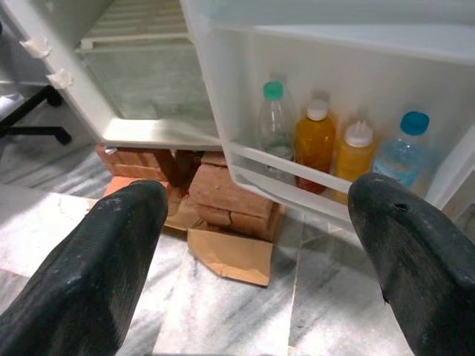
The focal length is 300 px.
If this photo were placed immediately to the right of another photo, would the orange bottle at [357, 147] be closer to the join than to this photo's outer edge?
Answer: No
Moving a pointer leftward across the image, is the green cap at [272, 90] reached after the teal cap at [414, 122]?
Answer: Yes
Mirror this picture across its horizontal midline: is the orange bottle at [357, 147] now right or left of centre?
Answer: Right
A curtain drawn sideways across the camera's view hides the green cap at [272, 90] sooner than the teal cap at [414, 122]. Was it drawn from the left or right?
Answer: Left
